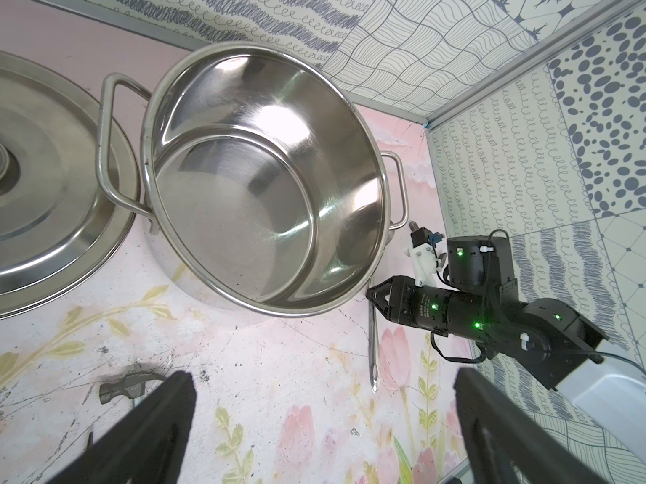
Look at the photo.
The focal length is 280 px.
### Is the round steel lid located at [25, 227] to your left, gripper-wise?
Yes

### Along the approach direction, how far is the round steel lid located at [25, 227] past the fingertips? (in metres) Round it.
Around 0.19 metres

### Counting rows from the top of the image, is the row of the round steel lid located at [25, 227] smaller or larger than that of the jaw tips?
Smaller

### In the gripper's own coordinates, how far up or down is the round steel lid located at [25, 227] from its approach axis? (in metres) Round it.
0.04 metres down

